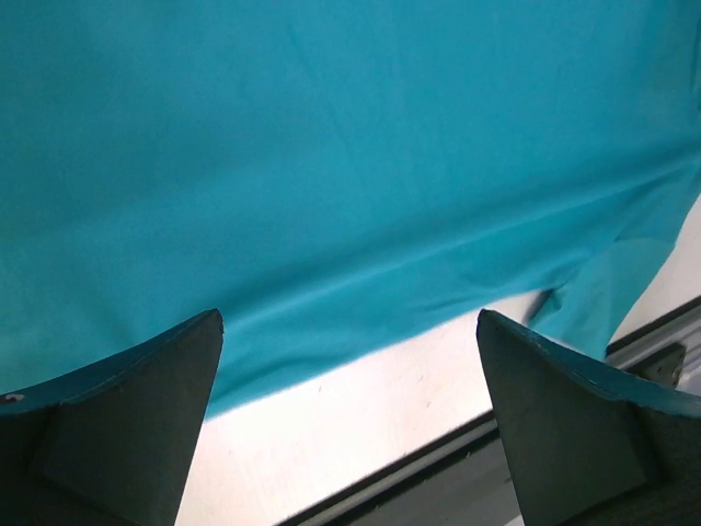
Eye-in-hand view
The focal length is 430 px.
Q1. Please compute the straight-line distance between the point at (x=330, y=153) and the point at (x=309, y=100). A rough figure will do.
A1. 0.03 metres

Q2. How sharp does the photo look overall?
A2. Slightly soft and blurry

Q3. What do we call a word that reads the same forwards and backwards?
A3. It is called a palindrome.

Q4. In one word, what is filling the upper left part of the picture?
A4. Fabric

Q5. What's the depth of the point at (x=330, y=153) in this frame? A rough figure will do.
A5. 0.23 metres

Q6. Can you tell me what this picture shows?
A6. A teal piece of fabric lies spread over a pale surface, with two dark gripper fingers reaching in from the bottom corners.

